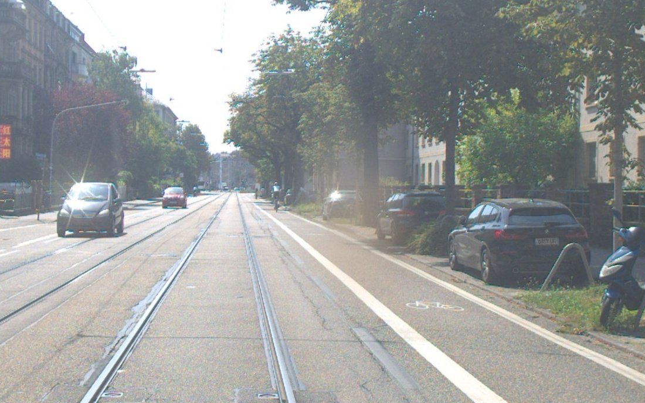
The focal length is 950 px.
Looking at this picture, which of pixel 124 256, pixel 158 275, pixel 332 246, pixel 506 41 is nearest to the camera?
pixel 158 275

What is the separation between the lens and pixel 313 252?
22938mm

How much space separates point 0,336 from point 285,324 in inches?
127

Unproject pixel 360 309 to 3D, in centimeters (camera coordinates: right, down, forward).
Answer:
(49, 135, 1256)

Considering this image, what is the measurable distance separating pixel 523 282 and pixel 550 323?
4.75 metres

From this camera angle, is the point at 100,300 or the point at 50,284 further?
the point at 50,284

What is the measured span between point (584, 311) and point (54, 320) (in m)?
6.69

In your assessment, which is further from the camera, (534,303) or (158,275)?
(158,275)

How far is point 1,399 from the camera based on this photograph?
21.9 ft

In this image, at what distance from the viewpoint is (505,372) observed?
863 centimetres

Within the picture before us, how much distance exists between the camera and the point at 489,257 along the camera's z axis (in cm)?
1731

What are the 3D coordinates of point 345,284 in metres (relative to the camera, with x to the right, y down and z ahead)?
(0.37, 1.28, 15.39)

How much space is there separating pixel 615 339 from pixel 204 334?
475 centimetres

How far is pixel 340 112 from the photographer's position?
40.8 m

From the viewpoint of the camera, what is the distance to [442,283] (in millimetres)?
16669

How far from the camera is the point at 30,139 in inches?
2615

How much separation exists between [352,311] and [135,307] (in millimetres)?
2823

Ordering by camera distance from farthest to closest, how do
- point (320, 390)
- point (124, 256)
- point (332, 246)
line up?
1. point (332, 246)
2. point (124, 256)
3. point (320, 390)

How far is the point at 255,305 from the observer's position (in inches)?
487

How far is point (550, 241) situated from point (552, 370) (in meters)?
7.93

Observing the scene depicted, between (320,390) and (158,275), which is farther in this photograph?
(158,275)

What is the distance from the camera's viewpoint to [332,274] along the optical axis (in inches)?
665

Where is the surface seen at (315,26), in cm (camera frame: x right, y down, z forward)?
(-29, -671, 3820)
